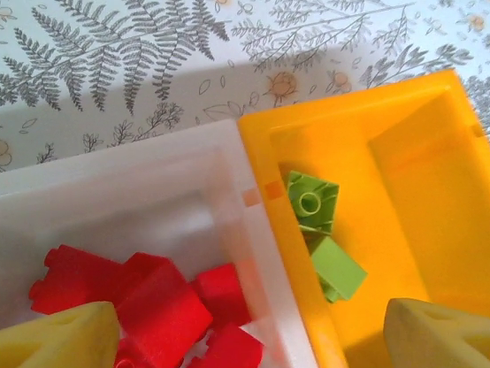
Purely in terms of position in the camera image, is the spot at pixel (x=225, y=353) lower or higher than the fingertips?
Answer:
lower
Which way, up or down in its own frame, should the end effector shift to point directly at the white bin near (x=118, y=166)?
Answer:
up
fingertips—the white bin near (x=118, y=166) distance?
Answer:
0.077 meters
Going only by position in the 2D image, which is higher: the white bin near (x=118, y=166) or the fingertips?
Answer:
the white bin near (x=118, y=166)
